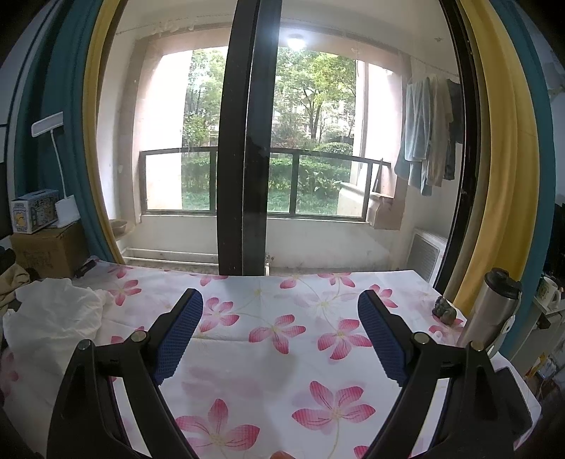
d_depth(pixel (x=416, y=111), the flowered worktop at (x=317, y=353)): 28.5 inches
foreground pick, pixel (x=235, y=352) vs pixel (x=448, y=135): pixel (x=235, y=352)
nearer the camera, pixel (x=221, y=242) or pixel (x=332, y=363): pixel (x=332, y=363)
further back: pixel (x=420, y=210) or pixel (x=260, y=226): pixel (x=420, y=210)
